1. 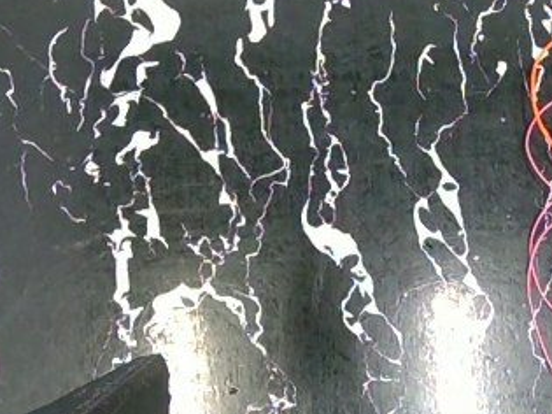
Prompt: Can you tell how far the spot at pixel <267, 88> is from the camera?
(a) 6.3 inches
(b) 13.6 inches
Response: b

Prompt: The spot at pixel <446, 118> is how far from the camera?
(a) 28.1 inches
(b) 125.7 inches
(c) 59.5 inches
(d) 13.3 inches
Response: d

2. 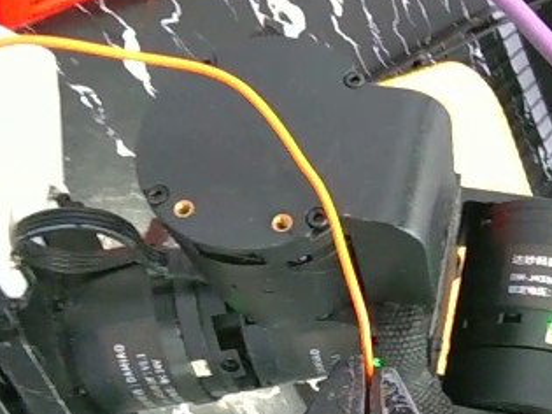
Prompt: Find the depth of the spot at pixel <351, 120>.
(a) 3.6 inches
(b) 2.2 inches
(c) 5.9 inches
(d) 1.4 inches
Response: c

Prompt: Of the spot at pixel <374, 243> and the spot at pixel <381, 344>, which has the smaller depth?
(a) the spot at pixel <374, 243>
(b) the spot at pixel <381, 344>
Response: a

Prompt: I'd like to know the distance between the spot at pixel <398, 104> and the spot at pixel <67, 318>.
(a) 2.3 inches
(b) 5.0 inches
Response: b

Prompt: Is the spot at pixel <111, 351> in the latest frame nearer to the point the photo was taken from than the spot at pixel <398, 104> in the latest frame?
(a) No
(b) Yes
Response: a

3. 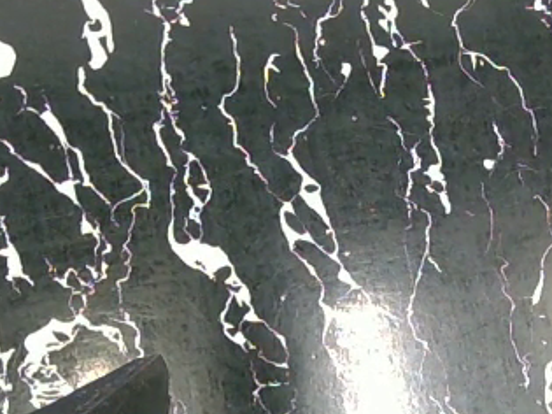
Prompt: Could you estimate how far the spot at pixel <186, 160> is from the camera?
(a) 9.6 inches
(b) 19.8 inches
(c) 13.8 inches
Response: c

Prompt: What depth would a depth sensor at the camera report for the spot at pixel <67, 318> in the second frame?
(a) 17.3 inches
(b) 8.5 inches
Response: b

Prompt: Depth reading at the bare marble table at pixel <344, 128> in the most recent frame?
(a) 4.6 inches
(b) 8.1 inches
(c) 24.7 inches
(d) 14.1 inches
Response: d

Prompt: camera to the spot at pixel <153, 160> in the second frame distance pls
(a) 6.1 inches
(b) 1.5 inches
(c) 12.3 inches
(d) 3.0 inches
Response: a

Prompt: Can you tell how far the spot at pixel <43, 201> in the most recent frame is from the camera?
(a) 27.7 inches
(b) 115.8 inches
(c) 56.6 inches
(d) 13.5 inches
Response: d

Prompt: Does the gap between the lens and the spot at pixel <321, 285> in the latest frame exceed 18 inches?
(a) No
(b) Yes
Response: a

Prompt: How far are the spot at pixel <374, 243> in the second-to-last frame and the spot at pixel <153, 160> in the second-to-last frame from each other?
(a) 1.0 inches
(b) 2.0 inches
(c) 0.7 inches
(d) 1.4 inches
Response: b

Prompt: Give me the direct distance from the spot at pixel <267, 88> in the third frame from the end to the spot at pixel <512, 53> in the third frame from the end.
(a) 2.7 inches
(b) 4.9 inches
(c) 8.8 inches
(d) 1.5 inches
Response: b

